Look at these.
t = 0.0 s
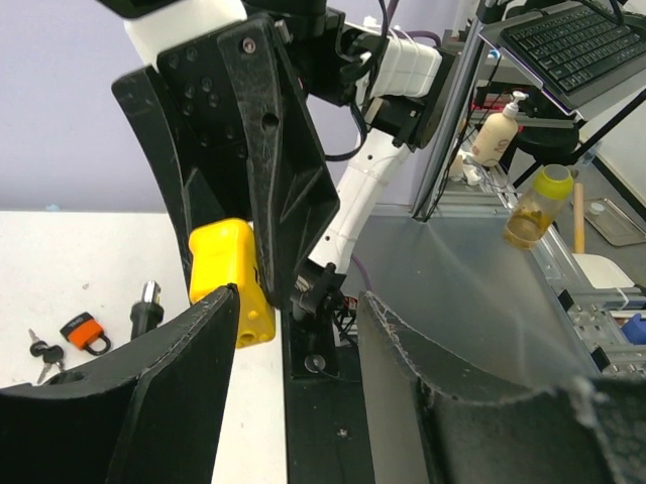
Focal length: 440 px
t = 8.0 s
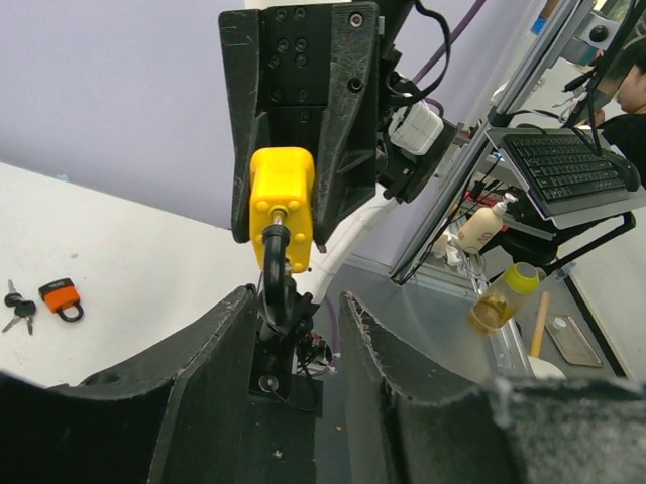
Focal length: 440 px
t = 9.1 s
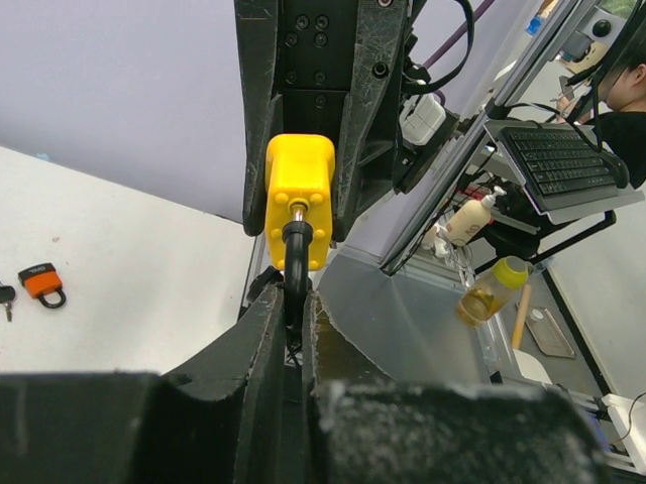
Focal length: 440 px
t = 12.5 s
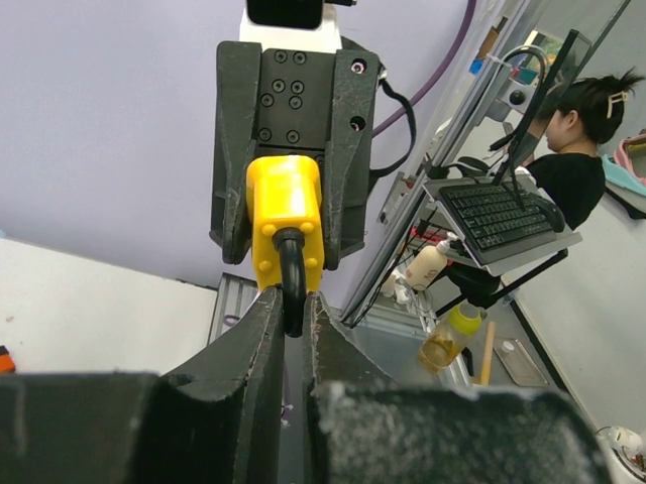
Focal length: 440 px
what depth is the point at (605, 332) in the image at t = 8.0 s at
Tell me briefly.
Estimated at 95.9 inches.

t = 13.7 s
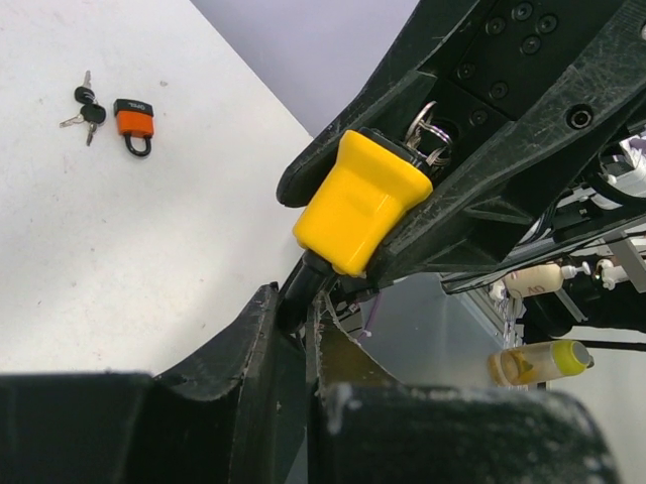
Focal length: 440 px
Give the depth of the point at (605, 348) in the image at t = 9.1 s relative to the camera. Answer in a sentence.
That's 91.1 inches.

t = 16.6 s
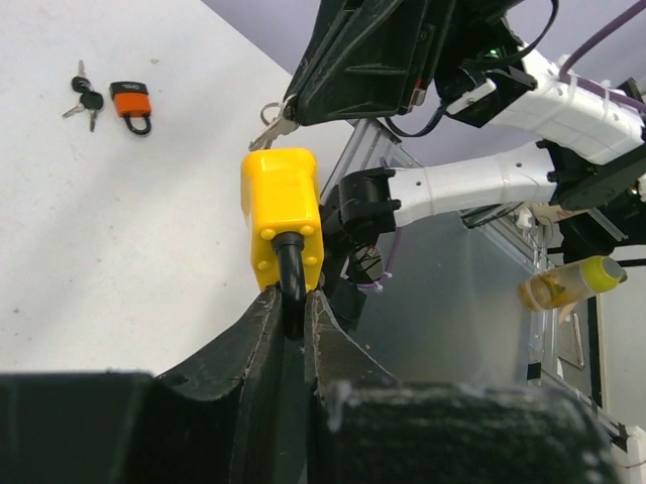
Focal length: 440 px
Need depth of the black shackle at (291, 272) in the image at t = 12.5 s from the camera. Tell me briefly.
5.3 inches from the camera.

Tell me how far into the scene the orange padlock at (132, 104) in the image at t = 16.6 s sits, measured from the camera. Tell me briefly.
22.1 inches.

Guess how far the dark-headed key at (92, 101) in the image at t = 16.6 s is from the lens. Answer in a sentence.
It's about 21.4 inches away.

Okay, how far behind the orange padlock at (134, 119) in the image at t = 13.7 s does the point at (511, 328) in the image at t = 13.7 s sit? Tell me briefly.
Roughly 19.2 inches farther from the camera.

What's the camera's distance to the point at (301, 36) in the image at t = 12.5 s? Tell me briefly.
Close to 9.2 inches.

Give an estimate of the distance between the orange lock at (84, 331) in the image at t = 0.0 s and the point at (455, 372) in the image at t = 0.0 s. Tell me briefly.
26.1 inches or so.

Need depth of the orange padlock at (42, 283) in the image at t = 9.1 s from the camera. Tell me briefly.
23.9 inches or so.

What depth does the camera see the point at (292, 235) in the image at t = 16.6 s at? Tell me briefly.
Somewhere near 5.6 inches.

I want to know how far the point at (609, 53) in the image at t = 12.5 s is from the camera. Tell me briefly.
Roughly 99.5 inches from the viewpoint.

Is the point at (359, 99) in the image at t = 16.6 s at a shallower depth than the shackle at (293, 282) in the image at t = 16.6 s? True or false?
false

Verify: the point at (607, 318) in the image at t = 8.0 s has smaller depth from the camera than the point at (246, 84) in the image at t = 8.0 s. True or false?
false

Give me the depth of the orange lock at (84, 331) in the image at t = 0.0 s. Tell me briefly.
24.3 inches or so.

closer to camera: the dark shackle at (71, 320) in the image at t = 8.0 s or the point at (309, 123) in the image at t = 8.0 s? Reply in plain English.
The point at (309, 123) in the image at t = 8.0 s, I think.

